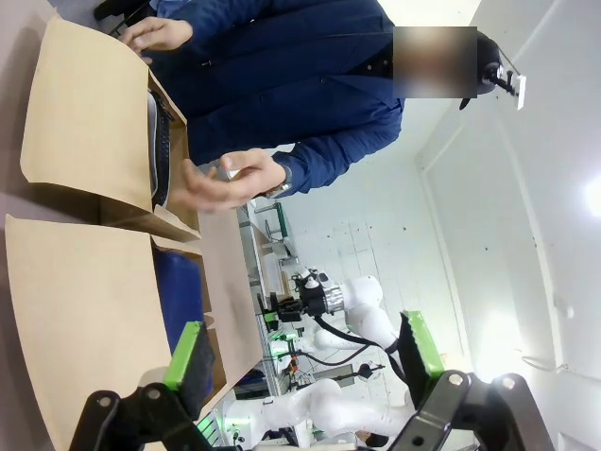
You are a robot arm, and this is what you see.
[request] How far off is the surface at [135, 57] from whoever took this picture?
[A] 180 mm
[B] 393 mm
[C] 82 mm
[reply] B
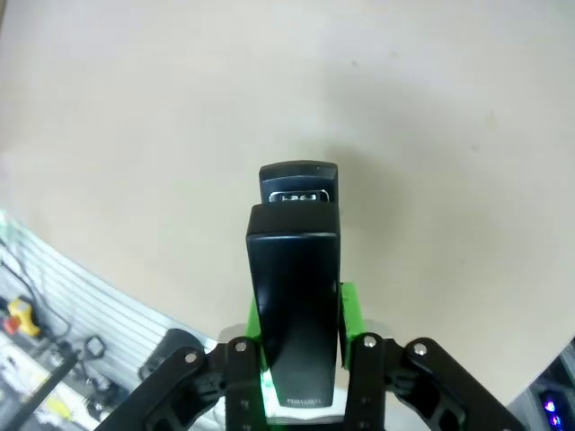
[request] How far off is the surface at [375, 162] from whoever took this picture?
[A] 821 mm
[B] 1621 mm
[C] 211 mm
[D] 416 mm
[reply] C
